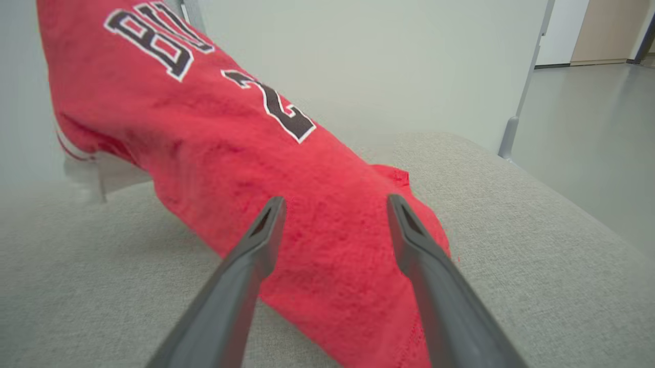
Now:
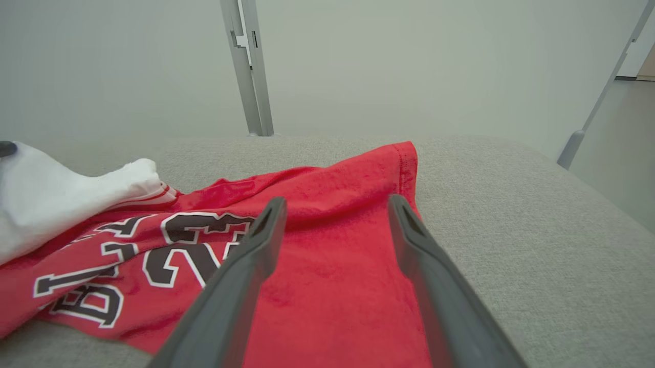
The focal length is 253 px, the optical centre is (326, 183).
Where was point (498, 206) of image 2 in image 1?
[423, 183]
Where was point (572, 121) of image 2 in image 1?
[505, 109]
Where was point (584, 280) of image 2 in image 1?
[485, 228]
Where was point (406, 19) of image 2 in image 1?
[345, 37]
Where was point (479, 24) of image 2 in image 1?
[409, 36]
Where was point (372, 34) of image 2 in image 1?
[318, 53]
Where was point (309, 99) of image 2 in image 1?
hidden
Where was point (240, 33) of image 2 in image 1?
hidden
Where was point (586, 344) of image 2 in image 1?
[483, 272]
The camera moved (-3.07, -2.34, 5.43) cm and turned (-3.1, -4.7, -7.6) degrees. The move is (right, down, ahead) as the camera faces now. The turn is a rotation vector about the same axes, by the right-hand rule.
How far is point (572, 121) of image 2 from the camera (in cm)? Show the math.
In image 1: (505, 109)
Lens distortion: too large to triangulate
Depth by eye ~ 74.8 cm
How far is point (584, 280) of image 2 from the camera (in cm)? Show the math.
In image 1: (485, 228)
Lens distortion: too large to triangulate
Depth by eye ~ 19.8 cm
